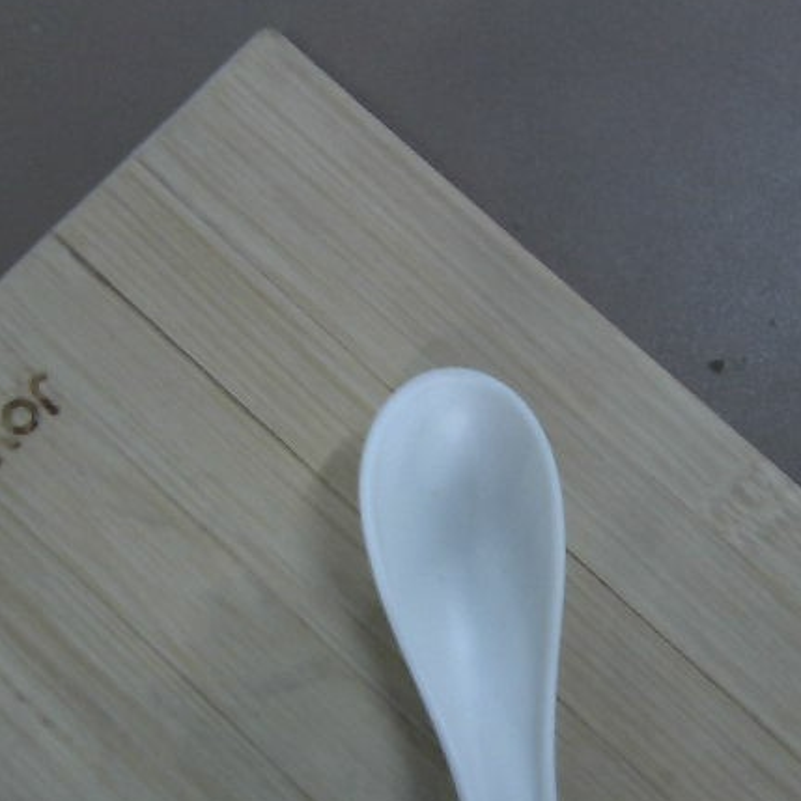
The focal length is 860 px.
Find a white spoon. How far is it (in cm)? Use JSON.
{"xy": [460, 493], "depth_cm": 15.7}
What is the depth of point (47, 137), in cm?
19.1
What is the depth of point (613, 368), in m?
0.176
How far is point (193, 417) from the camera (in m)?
0.170
